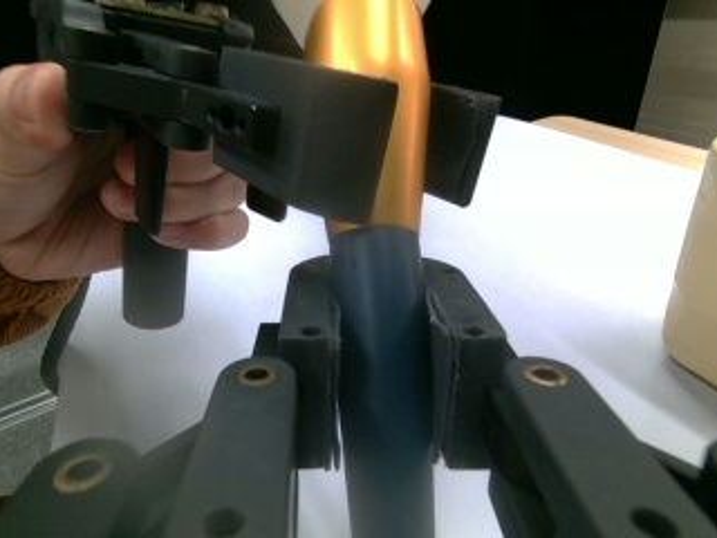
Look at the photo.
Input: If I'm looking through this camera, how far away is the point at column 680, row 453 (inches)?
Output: 8.1 inches.
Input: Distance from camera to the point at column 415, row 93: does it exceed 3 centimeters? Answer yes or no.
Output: Yes.
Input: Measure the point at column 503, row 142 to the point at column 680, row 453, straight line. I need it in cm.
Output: 38.1 centimeters.
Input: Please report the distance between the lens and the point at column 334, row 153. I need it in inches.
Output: 3.1 inches.
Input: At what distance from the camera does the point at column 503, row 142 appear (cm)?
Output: 52.3 centimeters.
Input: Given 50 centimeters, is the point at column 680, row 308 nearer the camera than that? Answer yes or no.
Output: Yes.
